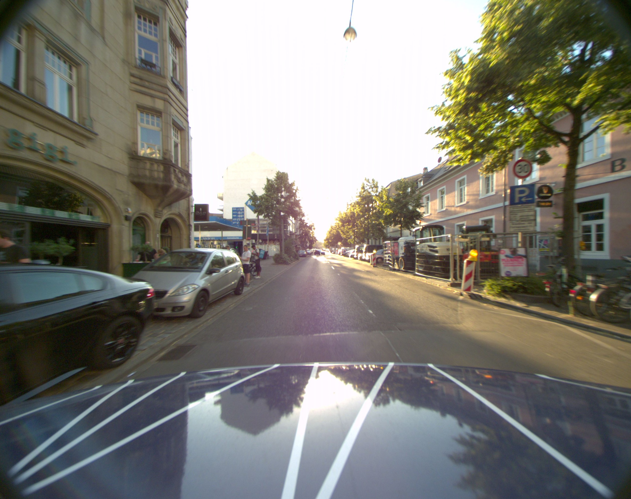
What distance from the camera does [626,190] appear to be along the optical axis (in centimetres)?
881

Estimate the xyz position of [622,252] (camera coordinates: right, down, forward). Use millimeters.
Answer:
(12356, 30, 8950)

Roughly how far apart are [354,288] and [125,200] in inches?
374

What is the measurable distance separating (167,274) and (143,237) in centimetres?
605

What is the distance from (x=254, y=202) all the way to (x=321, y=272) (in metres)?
10.6

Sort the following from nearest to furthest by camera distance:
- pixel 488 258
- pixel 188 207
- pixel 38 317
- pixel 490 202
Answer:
pixel 38 317 < pixel 488 258 < pixel 188 207 < pixel 490 202

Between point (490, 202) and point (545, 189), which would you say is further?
point (490, 202)

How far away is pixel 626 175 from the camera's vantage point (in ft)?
28.8

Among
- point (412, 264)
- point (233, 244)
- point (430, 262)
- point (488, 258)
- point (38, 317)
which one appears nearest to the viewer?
point (38, 317)

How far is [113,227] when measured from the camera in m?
7.98

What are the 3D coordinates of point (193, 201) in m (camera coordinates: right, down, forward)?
(-6.21, -2.52, 11.14)

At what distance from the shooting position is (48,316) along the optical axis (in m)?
2.86

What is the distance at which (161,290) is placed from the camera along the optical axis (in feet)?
15.3

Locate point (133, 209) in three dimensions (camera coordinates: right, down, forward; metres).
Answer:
(-7.25, -1.66, 8.76)

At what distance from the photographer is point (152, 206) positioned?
9669 mm

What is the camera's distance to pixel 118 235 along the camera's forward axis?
8078 millimetres

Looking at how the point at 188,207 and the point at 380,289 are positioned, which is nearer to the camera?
the point at 380,289

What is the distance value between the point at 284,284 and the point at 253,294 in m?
2.32

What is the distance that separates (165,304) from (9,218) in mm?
4752

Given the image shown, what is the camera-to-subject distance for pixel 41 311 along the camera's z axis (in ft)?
8.93

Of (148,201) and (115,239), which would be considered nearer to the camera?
(115,239)

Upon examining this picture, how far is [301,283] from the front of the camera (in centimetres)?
1102

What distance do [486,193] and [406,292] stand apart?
44.8ft
